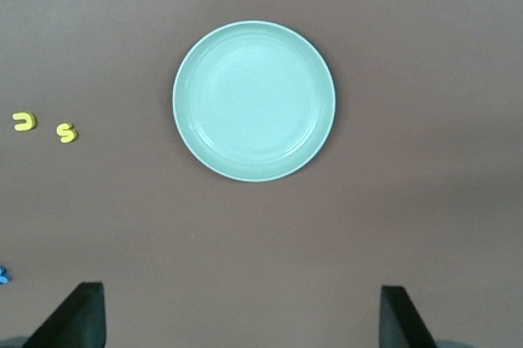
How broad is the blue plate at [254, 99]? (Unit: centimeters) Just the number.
19.8
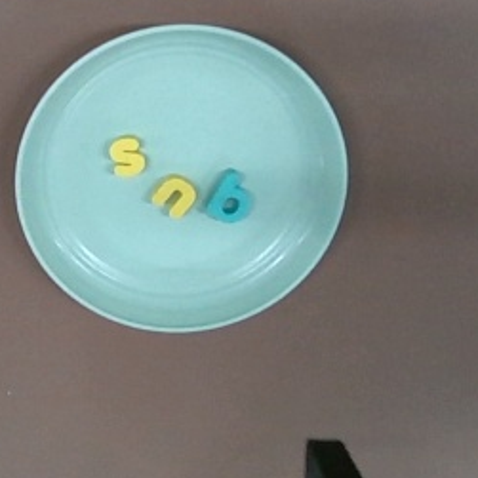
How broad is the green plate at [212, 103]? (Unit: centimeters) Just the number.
19.9
